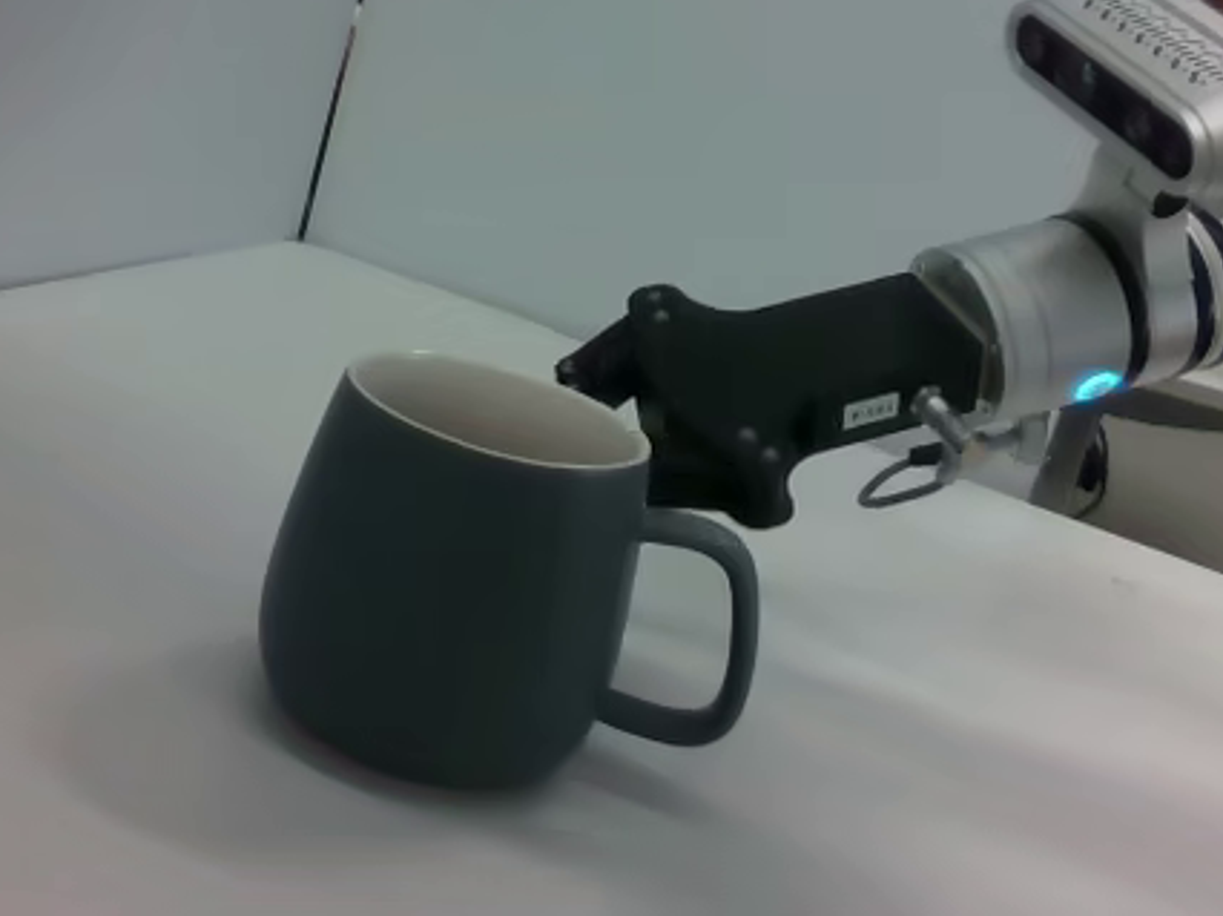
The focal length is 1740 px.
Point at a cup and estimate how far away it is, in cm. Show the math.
Location: (469, 521)
Opposite edges: (465, 786), (574, 394)
Apparent span = sqrt((574 - 465)^2 + (786 - 394)^2) = 407 px
True span ≈ 10.8 cm
Distance from the camera = focal length * true span / apparent span = 1740 * 10.8 / 407 = 46.2 cm
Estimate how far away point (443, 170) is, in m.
0.971
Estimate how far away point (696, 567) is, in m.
0.631
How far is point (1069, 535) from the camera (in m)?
0.798
